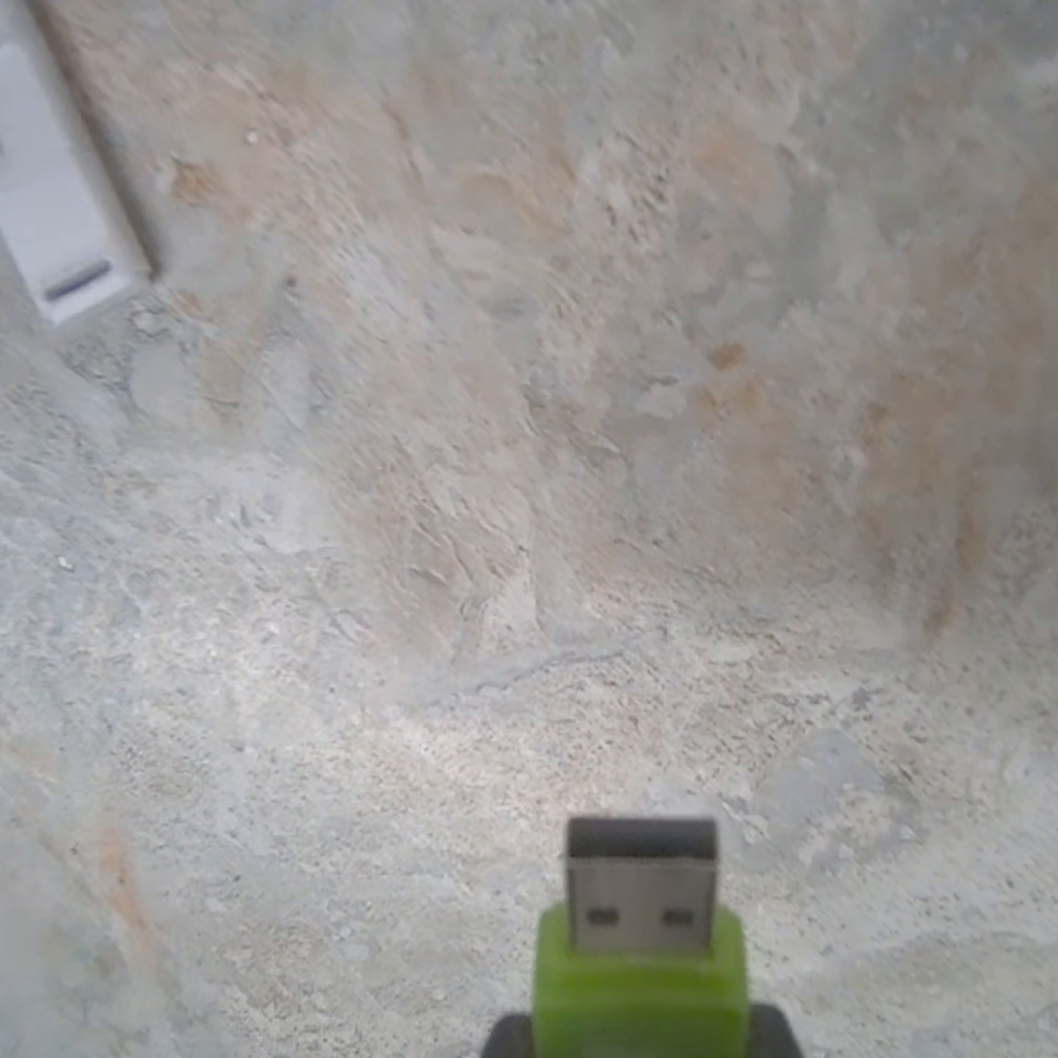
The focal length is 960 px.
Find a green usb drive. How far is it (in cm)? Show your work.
Pixel: (639, 977)
Endpoints: (532, 1022), (747, 1022)
Size in the image = 747 - 532 = 215 px
Actual size: about 2.0 cm
Distance from the camera = focal length * actual size / size in the image = 960 * 2.0 / 215 = 8.9 cm
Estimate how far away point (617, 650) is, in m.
0.17
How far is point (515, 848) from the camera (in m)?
0.18
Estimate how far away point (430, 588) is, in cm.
17.2
